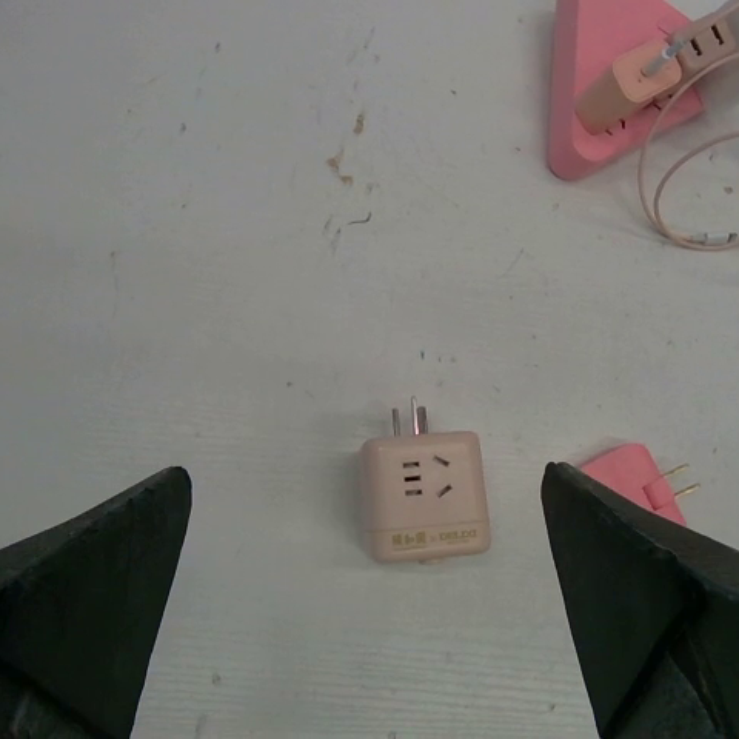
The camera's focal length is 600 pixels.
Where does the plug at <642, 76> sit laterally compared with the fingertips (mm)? Around 143 mm right.
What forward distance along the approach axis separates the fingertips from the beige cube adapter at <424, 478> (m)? Close to 0.068 m.
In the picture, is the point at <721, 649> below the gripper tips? Yes.
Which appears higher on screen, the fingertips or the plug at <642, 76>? The plug at <642, 76> is higher in the photo.
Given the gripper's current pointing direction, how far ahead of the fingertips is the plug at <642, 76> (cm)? Estimated 25.8 cm.
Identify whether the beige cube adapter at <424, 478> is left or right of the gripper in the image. Looks like right.
